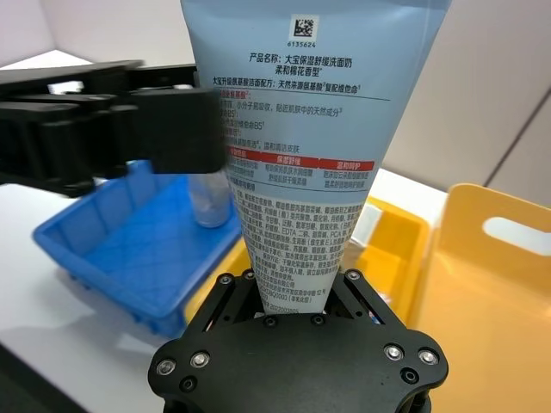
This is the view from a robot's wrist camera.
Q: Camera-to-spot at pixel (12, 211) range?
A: 17.9 inches
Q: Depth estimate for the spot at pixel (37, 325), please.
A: 13.9 inches
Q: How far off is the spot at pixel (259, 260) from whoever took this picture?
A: 4.8 inches
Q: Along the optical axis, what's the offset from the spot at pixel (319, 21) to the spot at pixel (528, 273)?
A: 12.7 inches
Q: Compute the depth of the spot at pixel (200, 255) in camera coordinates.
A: 16.8 inches
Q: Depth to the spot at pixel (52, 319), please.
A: 14.1 inches
